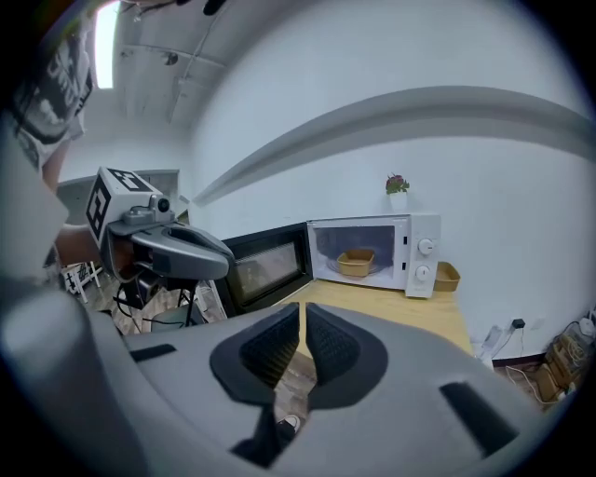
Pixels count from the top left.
Prompt: Give me the depth of the small plant at (398, 187). Answer in a sentence.
Response: In this image, the depth of the small plant at (398, 187) is roughly 0.486 metres.

Prompt: Which sits closer to the camera, the spot at (242, 224) or the spot at (292, 273), in this frame? Answer in a sentence.
Response: In this photo, of the spot at (242, 224) and the spot at (292, 273), the one closer to the camera is the spot at (292, 273).

Prompt: Distance from camera to the spot at (234, 251): does it exceed 0.8 metres? (Y/N)
Response: N

Prompt: Can you tell if the spot at (254, 117) is more than 1.9 metres away from the camera? (Y/N)
Response: N

Prompt: What depth does the camera see the spot at (261, 131) at? Answer in a sentence.
Response: The photo places the spot at (261, 131) at a depth of 0.833 metres.

Prompt: What's the spatial distance between the spot at (234, 251) and the spot at (254, 117)? Answer in a sentence.
Response: The 3D distance between the spot at (234, 251) and the spot at (254, 117) comes to 1.081 metres.

Prompt: What depth does the camera see the spot at (314, 258) at? Answer in a sentence.
Response: The scene depth at the spot at (314, 258) is 0.554 metres.

